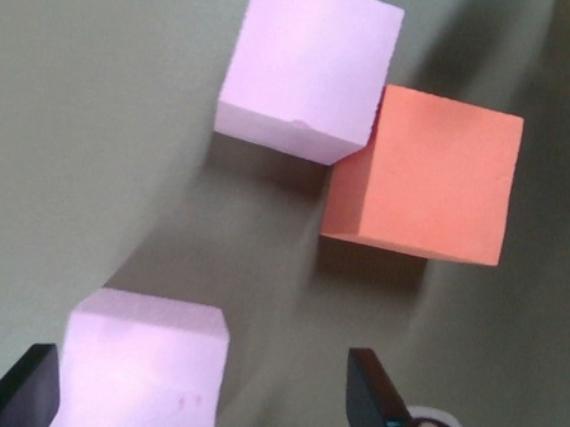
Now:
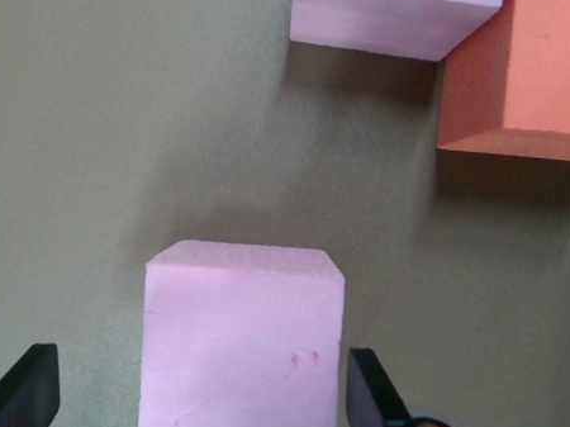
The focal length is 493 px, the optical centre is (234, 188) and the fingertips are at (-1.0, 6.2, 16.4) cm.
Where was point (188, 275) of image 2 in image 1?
[104, 323]
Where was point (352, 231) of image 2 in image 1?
[246, 294]
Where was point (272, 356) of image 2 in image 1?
[164, 397]
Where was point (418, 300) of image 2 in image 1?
[291, 357]
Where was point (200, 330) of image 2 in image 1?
[108, 370]
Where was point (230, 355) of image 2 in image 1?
[130, 393]
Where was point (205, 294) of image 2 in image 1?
[116, 340]
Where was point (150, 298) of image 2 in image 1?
[69, 340]
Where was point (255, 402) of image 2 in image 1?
out of view
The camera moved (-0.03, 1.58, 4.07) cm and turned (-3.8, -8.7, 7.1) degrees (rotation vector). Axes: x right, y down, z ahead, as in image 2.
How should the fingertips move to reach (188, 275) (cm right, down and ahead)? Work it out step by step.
Same point in image 1: (104, 323)
Lens distortion: small, but the parallax is too slight for a reliable depth
Depth ~ 14.8 cm
Right of the camera = (x - centre x) * depth / focal length = (188 - 234) * 14.8 / 493 = -1.4 cm
Down from the camera = (y - centre y) * depth / focal length = (275 - 188) * 14.8 / 493 = 2.6 cm
Offset = (right, down, depth) - fingertips = (-1.4, 2.6, 14.8) - (-1.0, 6.2, 16.4) = (-0.4, -3.6, -1.6) cm
Would the fingertips close on that exact spot? no
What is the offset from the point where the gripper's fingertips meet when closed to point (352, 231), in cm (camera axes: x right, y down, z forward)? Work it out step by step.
Same point in image 1: (246, 294)
Lens distortion: small
Corrected for the turn = (246, 294) rotated by (3.8, 8.7, -7.1) degrees = (332, 255)
Disparity in y = 255 - 231 = 24 px
Pixels from centre = 255 - 188 = 67 px
Depth = (focal length * move down - pixels from centre * move ahead) / disparity = (493 * 1.58 - 67 * 4.07) / 24 = (778.94 - 272.69) / 24 = 506.25 / 24 = 21.1 cm
Right of the camera = (x - centre x) * depth / focal length = (352 - 234) * 21.1 / 493 = 5.1 cm
Down from the camera = (y - centre y) * depth / focal length = (231 - 188) * 21.1 / 493 = 1.8 cm
Offset = (right, down, depth) - fingertips = (5.1, 1.8, 21.1) - (-1.0, 6.2, 16.4) = (6.1, -4.4, 4.7) cm
Would the fingertips close on that exact spot? no
